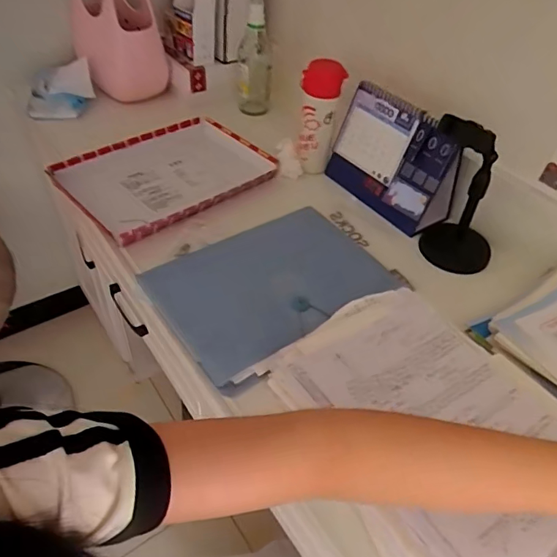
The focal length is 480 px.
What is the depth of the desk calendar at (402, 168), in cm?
81.8
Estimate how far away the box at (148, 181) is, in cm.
86.6
